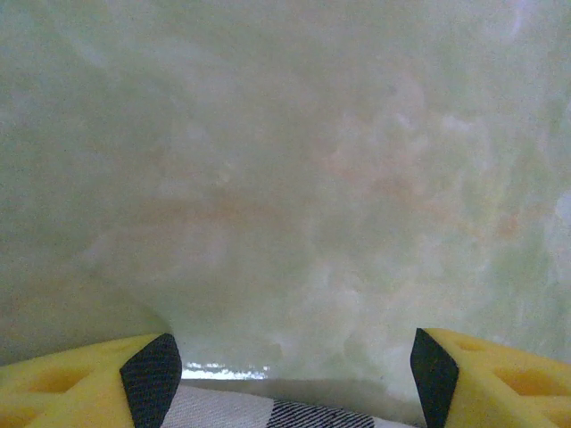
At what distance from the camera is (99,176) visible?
0.244 feet

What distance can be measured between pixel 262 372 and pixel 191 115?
0.251 ft

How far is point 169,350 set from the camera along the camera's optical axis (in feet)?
0.29

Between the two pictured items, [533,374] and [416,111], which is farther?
[416,111]

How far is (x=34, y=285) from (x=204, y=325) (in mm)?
40

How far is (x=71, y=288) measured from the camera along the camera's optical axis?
7.7 cm

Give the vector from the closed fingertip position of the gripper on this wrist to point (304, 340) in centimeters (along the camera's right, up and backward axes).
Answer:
(0.5, -1.0, -1.5)

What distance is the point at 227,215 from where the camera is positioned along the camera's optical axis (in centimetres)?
8.9

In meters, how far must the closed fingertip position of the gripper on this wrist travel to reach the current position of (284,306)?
0.009

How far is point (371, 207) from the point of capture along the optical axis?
11.0cm

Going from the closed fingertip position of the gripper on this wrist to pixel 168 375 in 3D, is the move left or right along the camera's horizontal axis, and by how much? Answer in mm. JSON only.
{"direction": "left", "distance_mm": 31}

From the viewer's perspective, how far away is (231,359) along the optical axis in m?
0.10

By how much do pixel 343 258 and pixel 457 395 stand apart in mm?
48

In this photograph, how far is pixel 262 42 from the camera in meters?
0.08

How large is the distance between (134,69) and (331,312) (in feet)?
0.29

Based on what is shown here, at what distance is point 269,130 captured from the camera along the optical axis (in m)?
0.09

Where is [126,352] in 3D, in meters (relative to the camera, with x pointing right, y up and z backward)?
(-0.034, -0.030, -0.074)

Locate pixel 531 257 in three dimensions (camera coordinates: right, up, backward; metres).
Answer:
(0.114, -0.020, -0.160)

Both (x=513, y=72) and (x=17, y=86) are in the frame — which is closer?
(x=17, y=86)

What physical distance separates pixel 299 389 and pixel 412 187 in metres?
0.08

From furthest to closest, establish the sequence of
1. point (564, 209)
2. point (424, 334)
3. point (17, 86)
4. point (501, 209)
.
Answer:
point (564, 209) > point (501, 209) > point (424, 334) > point (17, 86)

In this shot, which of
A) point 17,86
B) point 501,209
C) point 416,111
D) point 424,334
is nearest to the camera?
point 17,86

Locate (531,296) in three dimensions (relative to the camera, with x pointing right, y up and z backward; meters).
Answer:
(0.120, -0.040, -0.169)

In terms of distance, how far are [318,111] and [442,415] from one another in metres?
0.08

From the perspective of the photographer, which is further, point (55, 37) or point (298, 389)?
point (298, 389)

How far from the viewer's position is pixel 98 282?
3.12 inches

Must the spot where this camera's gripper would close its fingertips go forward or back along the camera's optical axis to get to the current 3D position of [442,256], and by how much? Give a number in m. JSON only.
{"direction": "forward", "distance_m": 0.036}
